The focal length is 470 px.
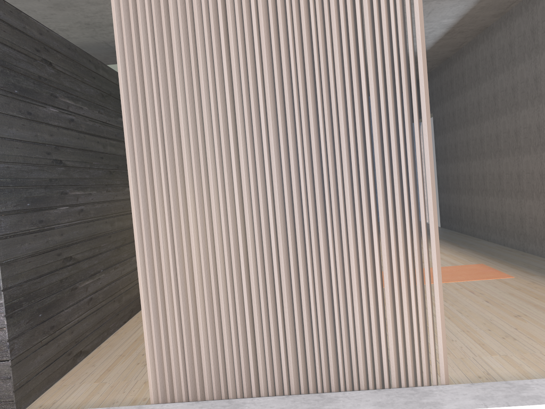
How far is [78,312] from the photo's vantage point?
3073 mm

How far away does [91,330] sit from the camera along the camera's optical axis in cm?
324

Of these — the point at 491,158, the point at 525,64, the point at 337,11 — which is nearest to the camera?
the point at 337,11

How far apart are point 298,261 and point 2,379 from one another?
5.51 feet

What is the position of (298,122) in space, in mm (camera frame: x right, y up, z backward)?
(95, 297, -1704)

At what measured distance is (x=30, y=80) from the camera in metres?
2.73

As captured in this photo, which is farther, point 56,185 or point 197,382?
point 56,185

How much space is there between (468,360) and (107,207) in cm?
274

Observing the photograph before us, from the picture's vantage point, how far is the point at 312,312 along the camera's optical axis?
5.70ft

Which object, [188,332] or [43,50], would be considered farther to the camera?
[43,50]

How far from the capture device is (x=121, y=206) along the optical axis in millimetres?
3994

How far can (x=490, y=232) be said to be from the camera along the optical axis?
20.9 feet

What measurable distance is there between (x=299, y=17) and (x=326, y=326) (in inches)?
44.6

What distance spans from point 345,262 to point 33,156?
1.95 m

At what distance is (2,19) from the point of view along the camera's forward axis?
8.21ft

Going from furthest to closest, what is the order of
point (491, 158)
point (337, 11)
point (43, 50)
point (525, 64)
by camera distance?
point (491, 158) > point (525, 64) > point (43, 50) > point (337, 11)

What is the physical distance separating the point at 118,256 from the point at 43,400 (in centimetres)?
148

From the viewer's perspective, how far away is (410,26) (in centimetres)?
167

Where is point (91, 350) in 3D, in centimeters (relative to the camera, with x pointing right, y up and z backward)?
(-123, -99, -321)

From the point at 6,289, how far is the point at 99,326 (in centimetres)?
113

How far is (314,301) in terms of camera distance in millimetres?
1738

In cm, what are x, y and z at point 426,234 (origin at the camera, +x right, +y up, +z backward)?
(56, -11, -171)

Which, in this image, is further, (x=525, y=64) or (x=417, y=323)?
(x=525, y=64)
